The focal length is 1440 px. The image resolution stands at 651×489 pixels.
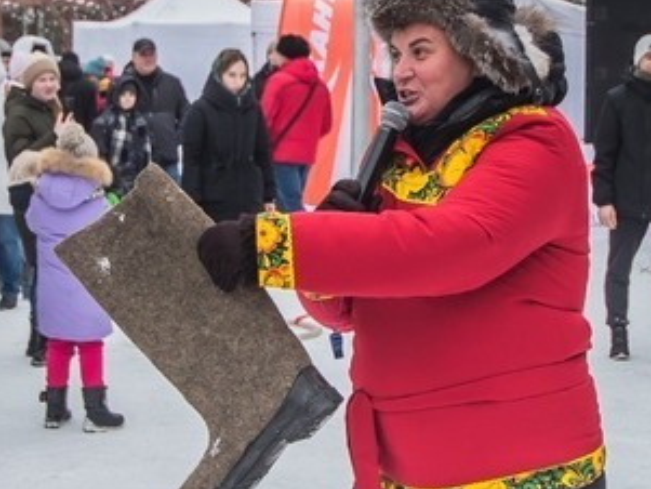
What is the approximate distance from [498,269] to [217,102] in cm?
604

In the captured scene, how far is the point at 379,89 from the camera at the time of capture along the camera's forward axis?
2.38 metres

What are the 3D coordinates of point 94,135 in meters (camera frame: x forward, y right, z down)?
(9.41, -1.50, -0.71)

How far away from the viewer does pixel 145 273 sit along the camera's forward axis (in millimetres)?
2200

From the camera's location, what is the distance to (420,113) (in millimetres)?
2230

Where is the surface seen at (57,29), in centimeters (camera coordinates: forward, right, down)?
(4134, -766, -616)

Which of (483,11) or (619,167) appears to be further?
(619,167)

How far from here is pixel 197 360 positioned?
2231mm

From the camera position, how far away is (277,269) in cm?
203

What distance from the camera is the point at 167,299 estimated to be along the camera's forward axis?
220 cm

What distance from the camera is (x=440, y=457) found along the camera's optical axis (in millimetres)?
2185

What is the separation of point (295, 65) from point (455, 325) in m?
7.27

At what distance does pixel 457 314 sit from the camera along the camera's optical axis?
2.16 meters

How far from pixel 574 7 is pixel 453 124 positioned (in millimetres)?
12657

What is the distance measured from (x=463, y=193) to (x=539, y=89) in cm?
30

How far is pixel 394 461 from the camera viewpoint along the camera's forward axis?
224cm

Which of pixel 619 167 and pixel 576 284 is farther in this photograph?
pixel 619 167

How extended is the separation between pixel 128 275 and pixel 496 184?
22.7 inches

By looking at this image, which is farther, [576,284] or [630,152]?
[630,152]

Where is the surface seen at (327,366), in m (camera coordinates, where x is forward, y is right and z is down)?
(7.33, 0.01, 0.62)

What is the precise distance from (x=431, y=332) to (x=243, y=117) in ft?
19.6
